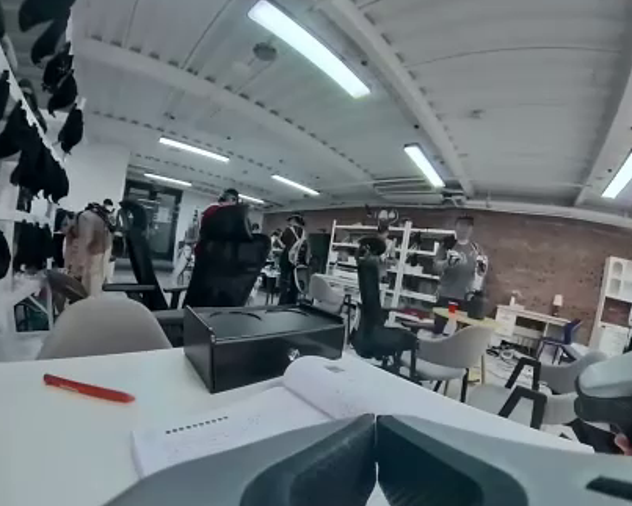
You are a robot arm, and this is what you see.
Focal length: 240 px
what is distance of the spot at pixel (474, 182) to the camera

approximately 355.6 cm

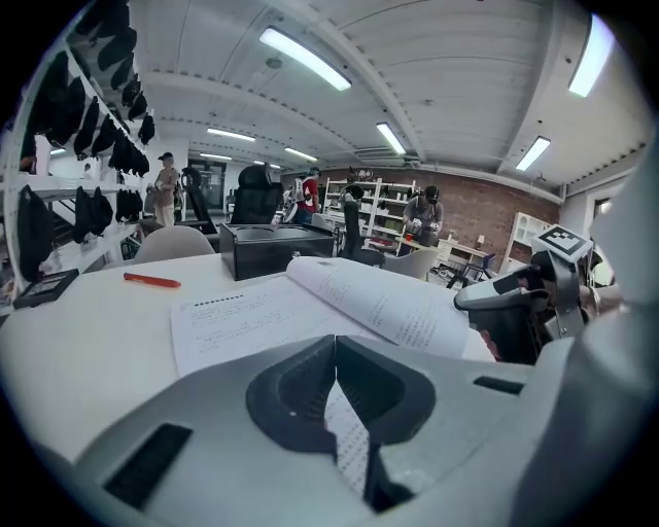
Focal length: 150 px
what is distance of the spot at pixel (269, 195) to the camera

approximately 86.5 cm

